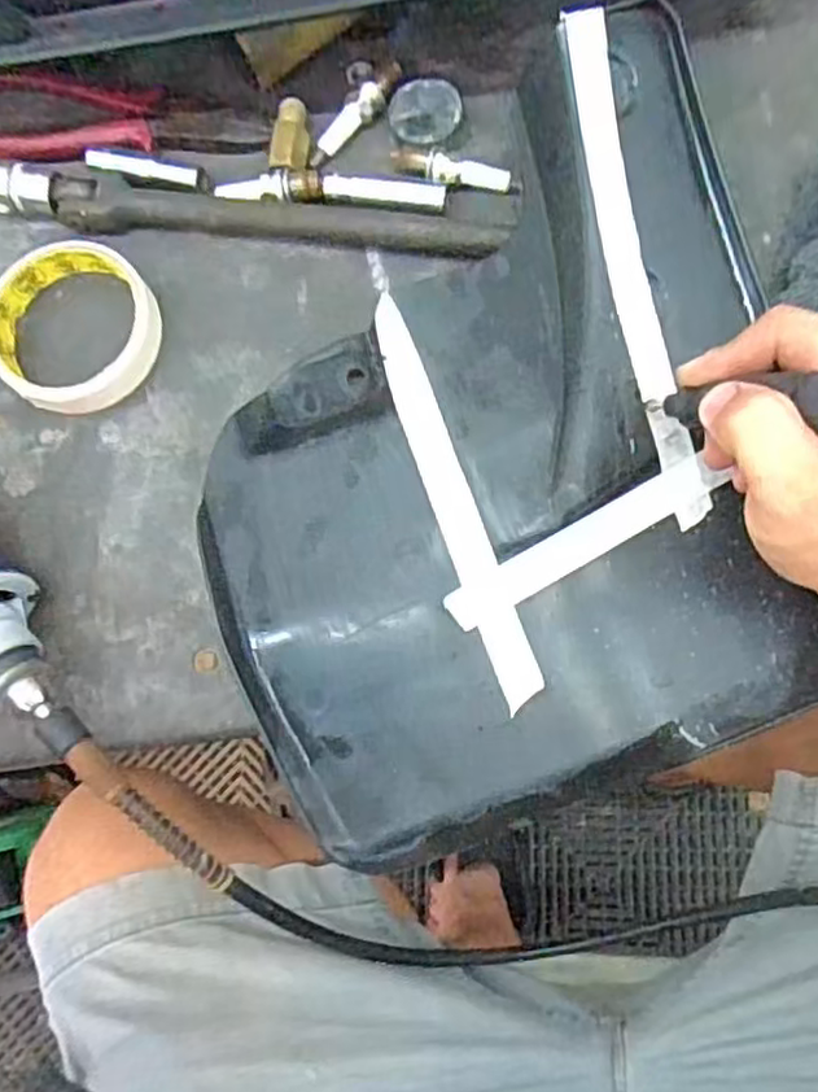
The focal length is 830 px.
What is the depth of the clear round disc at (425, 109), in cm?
43.4
